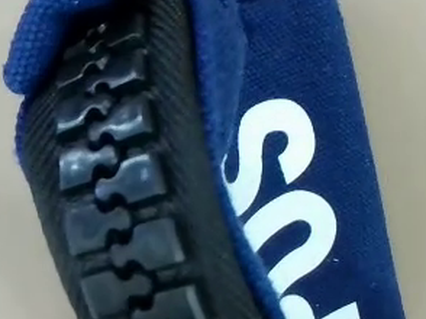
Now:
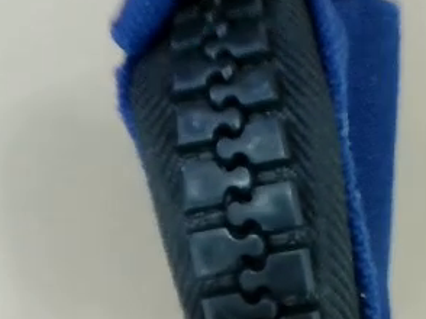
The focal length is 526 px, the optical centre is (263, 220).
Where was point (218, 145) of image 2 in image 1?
moved
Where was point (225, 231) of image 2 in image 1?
moved
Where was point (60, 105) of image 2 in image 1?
out of view
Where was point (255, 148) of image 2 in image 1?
moved
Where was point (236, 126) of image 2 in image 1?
moved
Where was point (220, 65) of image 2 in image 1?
moved
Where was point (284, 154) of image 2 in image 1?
moved
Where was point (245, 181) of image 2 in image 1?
moved
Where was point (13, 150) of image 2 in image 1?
out of view
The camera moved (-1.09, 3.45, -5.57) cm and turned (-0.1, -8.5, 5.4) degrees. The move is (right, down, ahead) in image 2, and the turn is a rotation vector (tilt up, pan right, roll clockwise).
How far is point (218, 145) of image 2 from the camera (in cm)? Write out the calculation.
In image 1: it moved, so can't triangulate
Depth ≈ 6.5 cm
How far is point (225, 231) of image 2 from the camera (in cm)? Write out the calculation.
In image 1: it moved, so can't triangulate
Depth ≈ 6.6 cm
